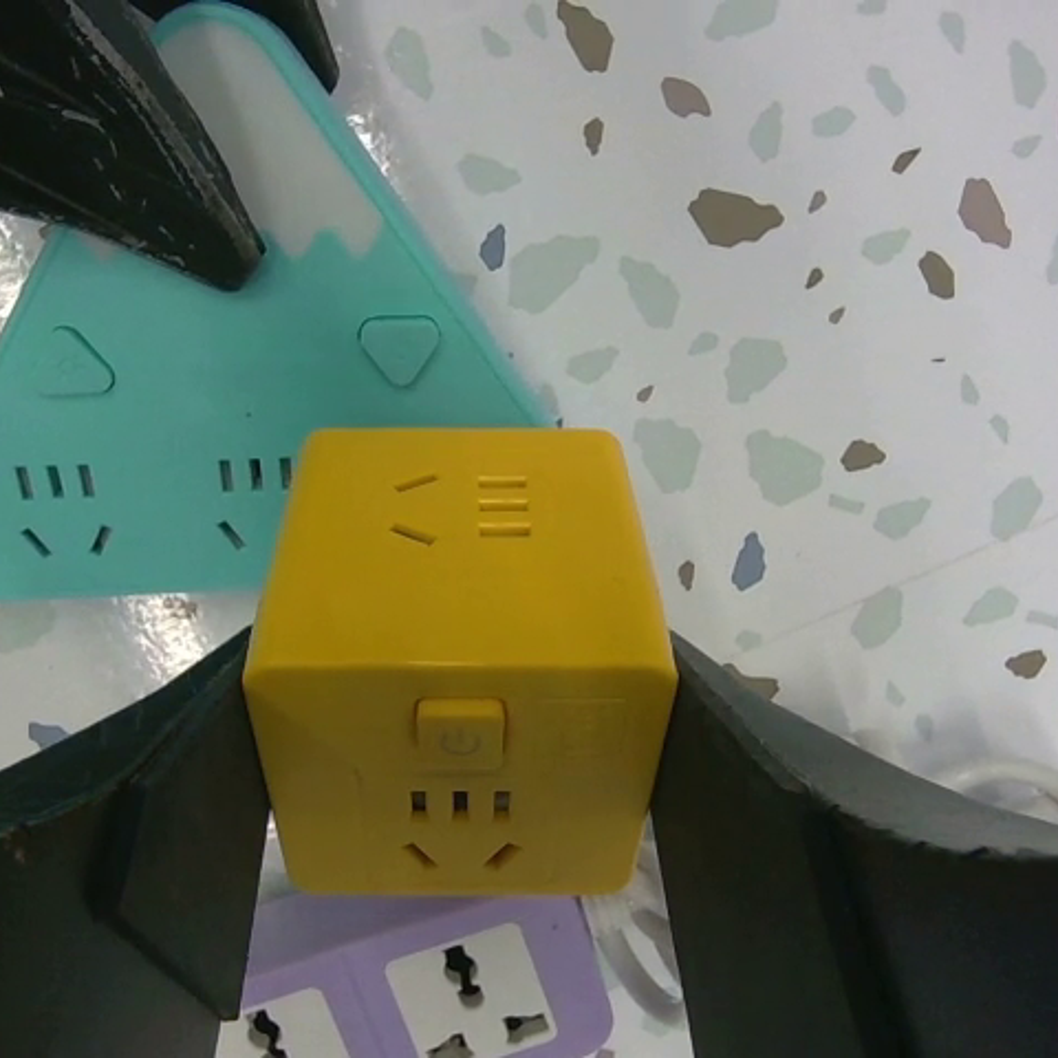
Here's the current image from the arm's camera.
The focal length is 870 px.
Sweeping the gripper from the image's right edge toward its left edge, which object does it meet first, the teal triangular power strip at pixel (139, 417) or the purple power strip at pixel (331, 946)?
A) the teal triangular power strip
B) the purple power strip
B
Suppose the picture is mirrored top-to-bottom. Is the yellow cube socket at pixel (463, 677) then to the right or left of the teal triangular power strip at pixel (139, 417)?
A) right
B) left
A
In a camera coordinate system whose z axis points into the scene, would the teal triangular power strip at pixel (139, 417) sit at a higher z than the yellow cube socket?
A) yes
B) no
A
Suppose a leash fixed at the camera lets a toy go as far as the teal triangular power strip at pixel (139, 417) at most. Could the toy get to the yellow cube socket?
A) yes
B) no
A
